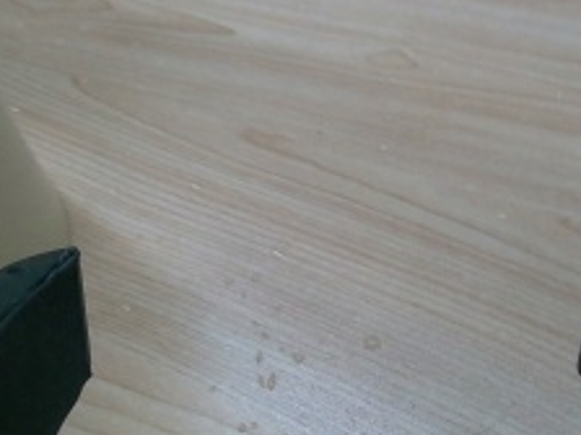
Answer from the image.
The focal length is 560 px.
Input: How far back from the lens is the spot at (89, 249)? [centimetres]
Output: about 19.8 cm
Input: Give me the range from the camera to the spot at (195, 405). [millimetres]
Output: about 161 mm
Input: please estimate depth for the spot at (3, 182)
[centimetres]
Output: about 16.7 cm
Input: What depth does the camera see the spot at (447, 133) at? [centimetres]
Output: about 20.7 cm
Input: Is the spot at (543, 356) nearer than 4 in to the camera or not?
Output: no
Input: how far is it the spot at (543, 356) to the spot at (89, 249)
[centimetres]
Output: about 15.1 cm
